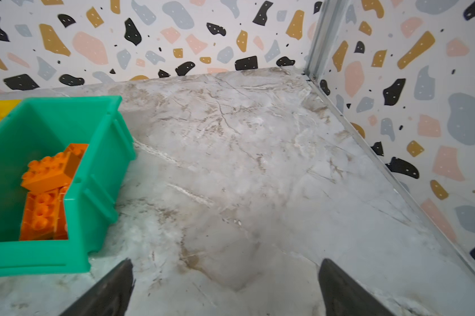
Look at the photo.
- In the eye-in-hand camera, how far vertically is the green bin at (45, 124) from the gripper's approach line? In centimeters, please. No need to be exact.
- up by 2 centimeters
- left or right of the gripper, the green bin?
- left
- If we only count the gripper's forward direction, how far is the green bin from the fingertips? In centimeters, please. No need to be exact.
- 18 centimeters
